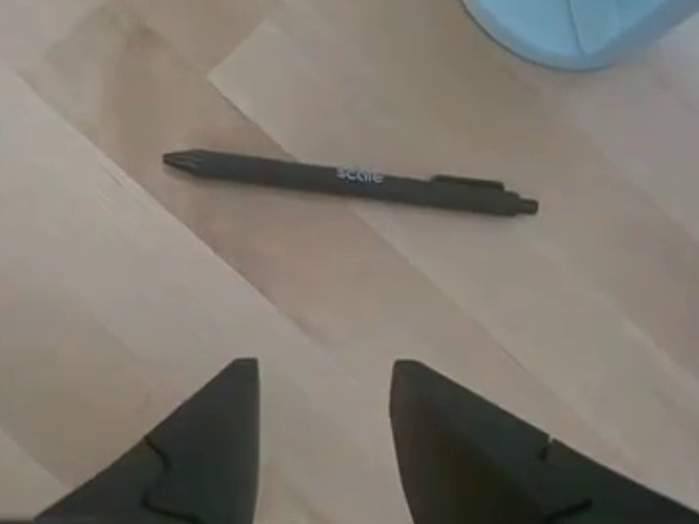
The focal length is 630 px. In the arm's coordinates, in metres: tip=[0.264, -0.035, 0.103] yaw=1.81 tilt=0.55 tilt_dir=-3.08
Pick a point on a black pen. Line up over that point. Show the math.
Black pen: pixel (482, 196)
Where the gripper would land: (275, 398)
Error right in the image ≈ 0.080 m
Error up in the image ≈ 0.077 m
Image right, in the arm's axes = (cos(yaw), sin(yaw)) = (cos(1.81), sin(1.81)) = (-0.237, 0.972)
Image up, in the arm's axes = (-sin(yaw), cos(yaw)) = (-0.972, -0.237)
Move = error right × image right + error up × image up = 0.080 × (-0.237, 0.972) + 0.077 × (-0.972, -0.237) = (-0.094, 0.060) m
Target = tip + move = (0.264, -0.035) + (-0.094, 0.060) = (0.170, 0.025) m
Length of the move = √((-0.094)² + 0.060²) = 0.112 m
Lined up before the move (within 0.02 m)? 0.112 ≥ 0.02, so no
